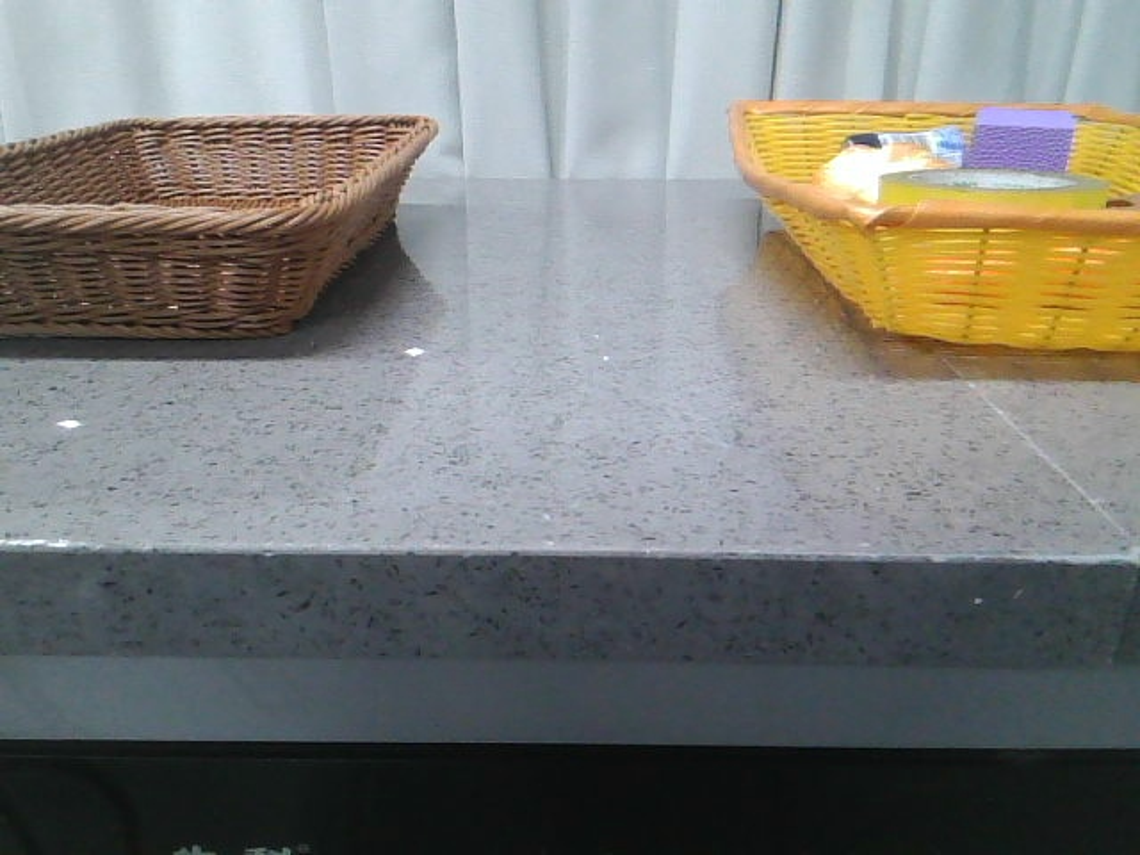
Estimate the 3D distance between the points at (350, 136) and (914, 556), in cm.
55.0
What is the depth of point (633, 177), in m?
0.844
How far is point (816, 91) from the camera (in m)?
0.808
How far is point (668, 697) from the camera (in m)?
0.295
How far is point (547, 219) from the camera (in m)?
0.869
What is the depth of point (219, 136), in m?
0.662
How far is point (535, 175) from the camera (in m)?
0.836
